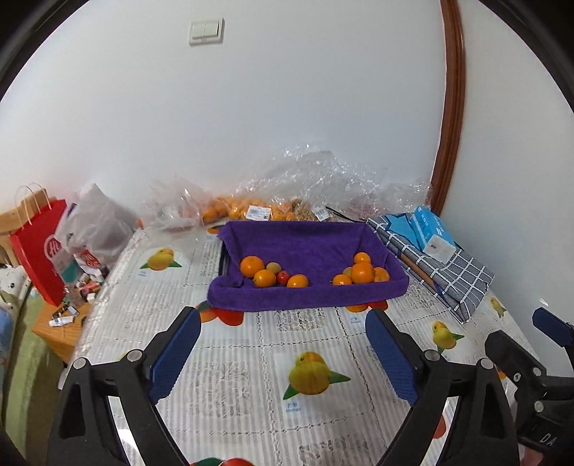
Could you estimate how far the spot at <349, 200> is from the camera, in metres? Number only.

0.597

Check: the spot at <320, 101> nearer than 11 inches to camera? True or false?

false

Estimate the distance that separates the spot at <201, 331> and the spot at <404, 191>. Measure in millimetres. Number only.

720

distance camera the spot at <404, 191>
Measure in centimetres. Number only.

65.3

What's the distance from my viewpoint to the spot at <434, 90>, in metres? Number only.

0.467

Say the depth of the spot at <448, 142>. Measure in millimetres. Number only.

543

